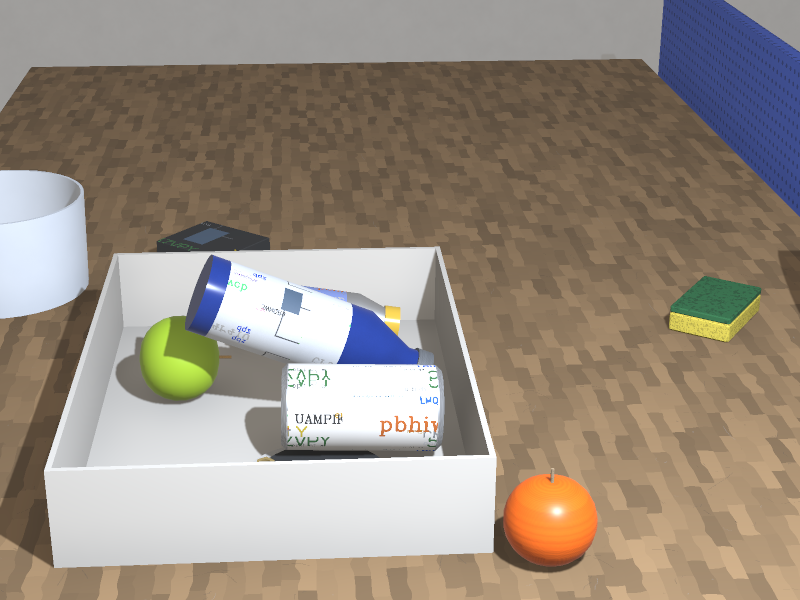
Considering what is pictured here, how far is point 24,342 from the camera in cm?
130.0

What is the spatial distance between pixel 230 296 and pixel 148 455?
141mm

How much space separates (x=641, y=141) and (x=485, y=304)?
60.8 centimetres

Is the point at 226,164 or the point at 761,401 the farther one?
the point at 226,164

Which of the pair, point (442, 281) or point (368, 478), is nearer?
point (368, 478)

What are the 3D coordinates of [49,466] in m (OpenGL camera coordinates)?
(-0.232, -0.110, -0.940)

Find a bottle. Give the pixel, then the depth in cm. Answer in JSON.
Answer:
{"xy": [290, 320], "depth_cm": 109.4}

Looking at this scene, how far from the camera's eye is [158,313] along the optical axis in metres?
1.323

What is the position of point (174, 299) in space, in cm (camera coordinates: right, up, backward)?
(-21.0, 0.0, -131.9)

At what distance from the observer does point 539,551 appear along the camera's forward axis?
0.942 meters

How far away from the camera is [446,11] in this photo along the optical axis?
13.204 ft

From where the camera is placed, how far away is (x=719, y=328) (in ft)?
4.273

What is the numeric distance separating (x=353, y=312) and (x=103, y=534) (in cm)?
27.4

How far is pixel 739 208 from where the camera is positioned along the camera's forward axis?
1.652m

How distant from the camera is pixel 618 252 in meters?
1.519

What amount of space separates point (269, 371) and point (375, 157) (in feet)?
2.116

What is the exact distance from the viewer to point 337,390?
1058 millimetres

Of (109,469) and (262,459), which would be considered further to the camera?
(262,459)
